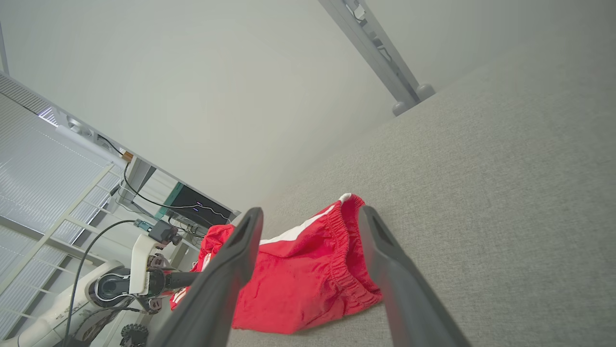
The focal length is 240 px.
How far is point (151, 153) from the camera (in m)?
1.015
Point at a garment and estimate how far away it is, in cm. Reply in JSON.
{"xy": [311, 286], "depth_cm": 25.5}
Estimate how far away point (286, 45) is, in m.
0.599
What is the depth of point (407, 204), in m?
0.255
